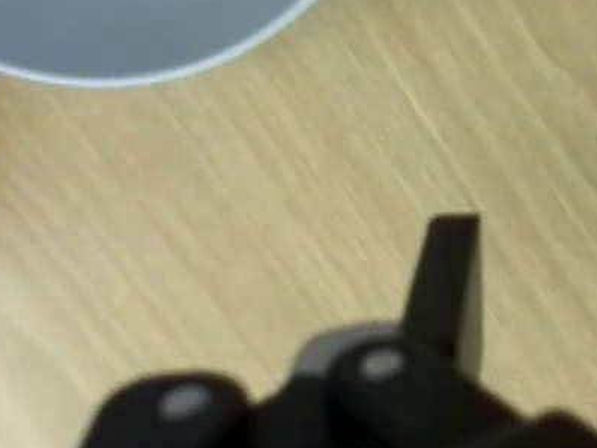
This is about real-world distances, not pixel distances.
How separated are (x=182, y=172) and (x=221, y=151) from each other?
0.015 m

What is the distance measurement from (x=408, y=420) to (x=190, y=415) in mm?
20

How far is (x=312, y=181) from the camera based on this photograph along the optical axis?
1.083 feet

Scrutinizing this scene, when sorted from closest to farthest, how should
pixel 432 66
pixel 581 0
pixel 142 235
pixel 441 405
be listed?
1. pixel 441 405
2. pixel 581 0
3. pixel 432 66
4. pixel 142 235

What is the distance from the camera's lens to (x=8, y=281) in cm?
38.9

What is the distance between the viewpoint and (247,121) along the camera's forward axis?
12.98 inches

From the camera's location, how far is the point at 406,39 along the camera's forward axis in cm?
30.0

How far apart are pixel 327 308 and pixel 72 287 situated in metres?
0.085

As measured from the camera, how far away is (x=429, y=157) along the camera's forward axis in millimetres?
312

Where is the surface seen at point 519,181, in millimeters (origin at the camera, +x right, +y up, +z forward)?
(61, 11, 304)

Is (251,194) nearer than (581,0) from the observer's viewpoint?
No

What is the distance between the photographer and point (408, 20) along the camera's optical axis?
0.975ft

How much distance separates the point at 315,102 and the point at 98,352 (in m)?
0.122

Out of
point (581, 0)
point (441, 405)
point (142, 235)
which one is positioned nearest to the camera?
point (441, 405)

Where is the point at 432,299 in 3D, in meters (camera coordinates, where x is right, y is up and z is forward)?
(0.016, -0.009, 0.133)

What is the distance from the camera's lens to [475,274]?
14.3 cm

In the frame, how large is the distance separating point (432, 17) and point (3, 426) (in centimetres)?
21.7

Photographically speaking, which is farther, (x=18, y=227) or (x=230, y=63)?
(x=18, y=227)

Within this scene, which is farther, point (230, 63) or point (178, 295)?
point (178, 295)

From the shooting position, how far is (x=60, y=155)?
0.359 metres

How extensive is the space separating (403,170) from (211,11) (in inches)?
3.15

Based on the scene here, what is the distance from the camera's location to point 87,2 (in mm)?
283

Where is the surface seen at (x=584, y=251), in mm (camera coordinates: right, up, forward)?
(80, -9, 305)
